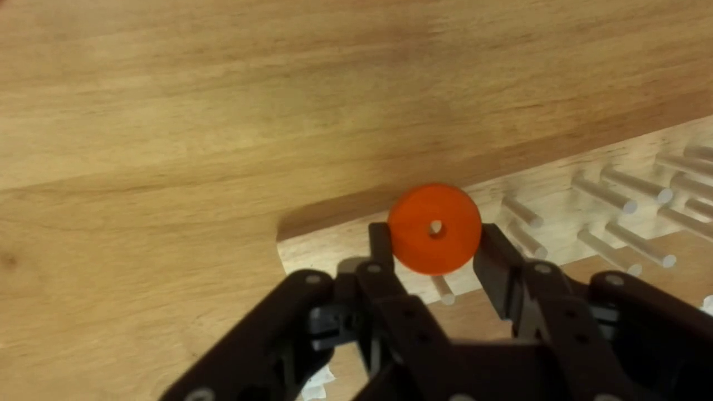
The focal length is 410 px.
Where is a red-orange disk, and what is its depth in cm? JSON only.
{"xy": [431, 252], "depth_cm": 15.3}
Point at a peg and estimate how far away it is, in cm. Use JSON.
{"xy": [615, 199], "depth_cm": 17.4}
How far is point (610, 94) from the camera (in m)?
0.187
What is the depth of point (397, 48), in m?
0.173
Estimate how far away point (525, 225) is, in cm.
19.1
